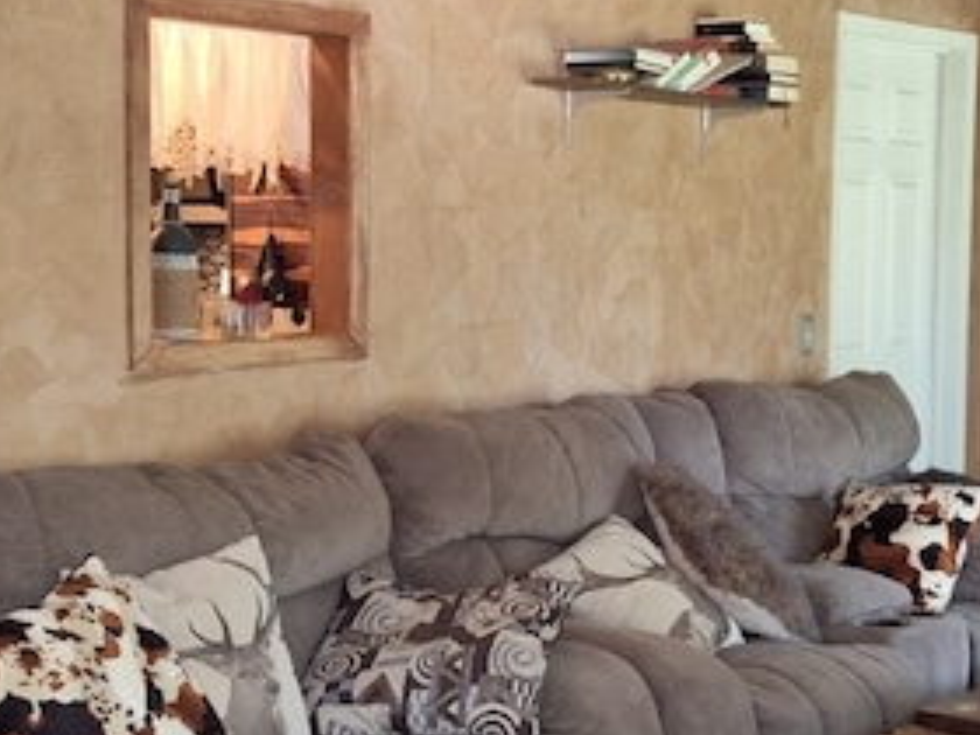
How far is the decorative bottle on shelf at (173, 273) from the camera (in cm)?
446.1
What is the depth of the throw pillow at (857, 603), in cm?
514.8
